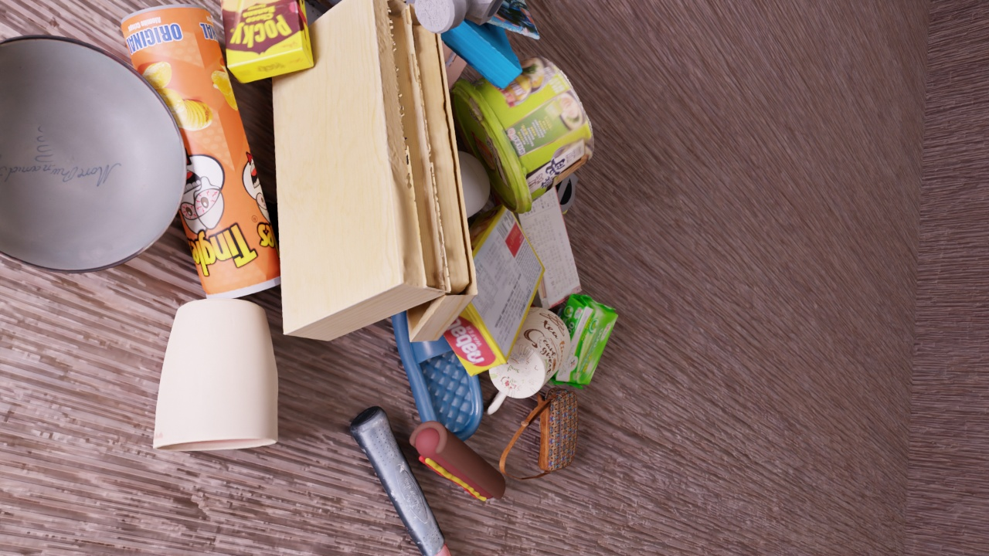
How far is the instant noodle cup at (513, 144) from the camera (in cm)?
70.9
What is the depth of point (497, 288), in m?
0.69
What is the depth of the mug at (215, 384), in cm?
54.2
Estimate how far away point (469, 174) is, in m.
0.63
